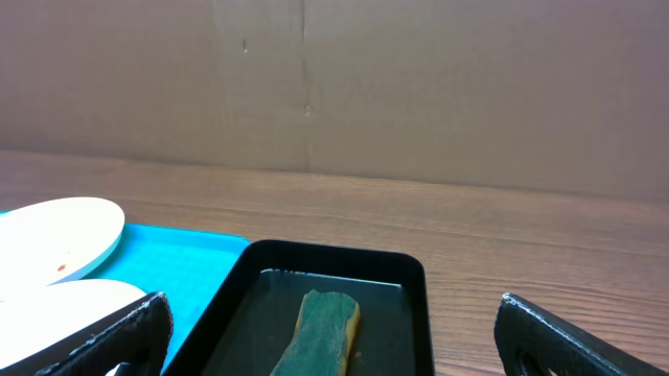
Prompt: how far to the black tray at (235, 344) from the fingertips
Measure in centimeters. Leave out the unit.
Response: 24.1

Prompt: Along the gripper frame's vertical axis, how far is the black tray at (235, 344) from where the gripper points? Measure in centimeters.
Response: down: 17.7

